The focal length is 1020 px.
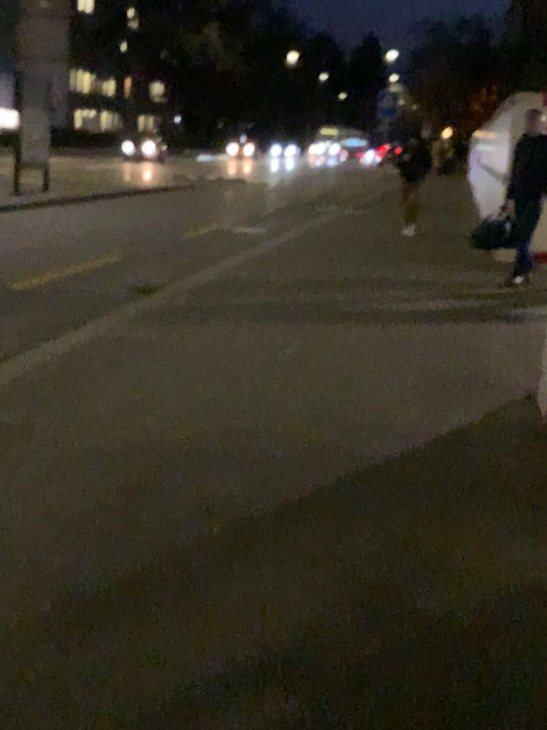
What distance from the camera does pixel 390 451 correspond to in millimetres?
4713

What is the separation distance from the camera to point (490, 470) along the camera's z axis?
454 cm

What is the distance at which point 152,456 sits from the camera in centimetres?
444

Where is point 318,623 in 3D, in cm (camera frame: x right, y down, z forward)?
(13, 74, 303)

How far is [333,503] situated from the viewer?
157 inches

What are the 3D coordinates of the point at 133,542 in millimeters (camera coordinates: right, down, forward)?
(-475, 595, 3512)

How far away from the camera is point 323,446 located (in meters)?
4.73

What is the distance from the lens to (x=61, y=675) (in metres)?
2.64

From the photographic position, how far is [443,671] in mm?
2828

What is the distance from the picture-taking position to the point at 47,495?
3903mm

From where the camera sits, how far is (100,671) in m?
2.68
